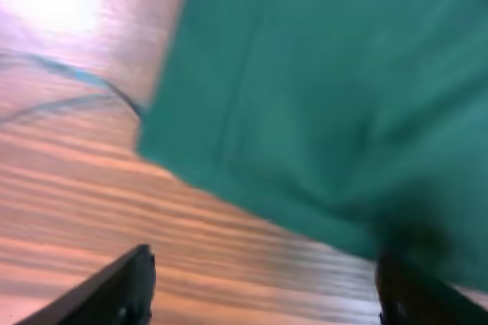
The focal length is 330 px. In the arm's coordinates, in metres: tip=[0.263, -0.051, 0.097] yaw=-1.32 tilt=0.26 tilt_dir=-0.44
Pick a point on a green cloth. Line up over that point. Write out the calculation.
Green cloth: pixel (378, 96)
Where the gripper would land: (237, 156)
Gap right in the image ≈ 0.091 m
Gap up in the image ≈ 0.036 m
Image right, in the arm's axes = (cos(yaw), sin(yaw)) = (cos(-1.32), sin(-1.32)) = (0.248, -0.969)
Image up, in the arm's axes = (-sin(yaw), cos(yaw)) = (0.969, 0.248)
Move = gap right * image right + gap up * image up = 0.091 * (0.248, -0.969) + 0.036 * (0.969, 0.248) = (0.057, -0.079) m
New position = tip + move = (0.263, -0.051) + (0.057, -0.079) = (0.320, -0.130) m
Length of the move = sqrt(0.057^2 + (-0.079)^2) = 0.097 m
Lined up to begin with (within 0.02 m)? 0.097 >= 0.02, so no
